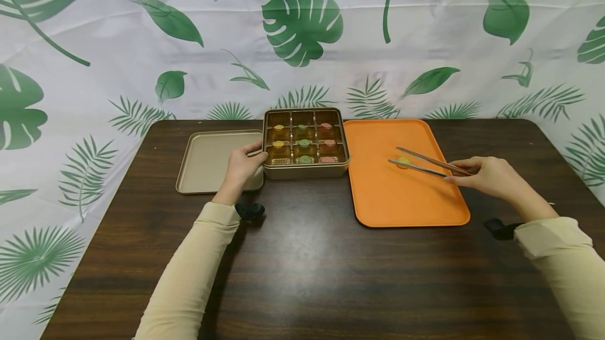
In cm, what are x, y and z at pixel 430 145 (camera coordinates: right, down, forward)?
(30.8, -6.5, 53.4)

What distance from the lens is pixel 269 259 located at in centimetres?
40.1

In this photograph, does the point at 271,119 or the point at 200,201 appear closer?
the point at 200,201

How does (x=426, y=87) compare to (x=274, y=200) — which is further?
(x=426, y=87)

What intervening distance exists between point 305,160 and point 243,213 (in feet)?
0.645

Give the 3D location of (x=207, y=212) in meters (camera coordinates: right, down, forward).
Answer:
(-0.141, 0.071, 0.346)

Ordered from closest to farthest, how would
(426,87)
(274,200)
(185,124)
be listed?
(274,200) → (426,87) → (185,124)

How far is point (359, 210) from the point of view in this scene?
44.8 cm

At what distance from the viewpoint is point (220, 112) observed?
0.594 metres

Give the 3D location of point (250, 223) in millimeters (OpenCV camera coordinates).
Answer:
(-95, 114, 438)

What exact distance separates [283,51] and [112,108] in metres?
0.397

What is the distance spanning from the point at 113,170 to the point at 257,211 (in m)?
0.388

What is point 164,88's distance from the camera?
538 millimetres

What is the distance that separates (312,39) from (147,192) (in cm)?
48.4

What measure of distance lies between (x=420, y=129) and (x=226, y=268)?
549 millimetres

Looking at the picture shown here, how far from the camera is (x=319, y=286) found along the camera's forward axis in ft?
1.238

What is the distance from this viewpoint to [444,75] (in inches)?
19.66

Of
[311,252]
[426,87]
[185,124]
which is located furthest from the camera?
[185,124]

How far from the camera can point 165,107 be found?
582 mm

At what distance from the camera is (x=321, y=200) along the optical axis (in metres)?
0.471

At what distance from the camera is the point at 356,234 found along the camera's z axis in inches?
16.84

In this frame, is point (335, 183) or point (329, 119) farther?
point (329, 119)

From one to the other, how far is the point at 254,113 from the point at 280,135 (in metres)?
0.104
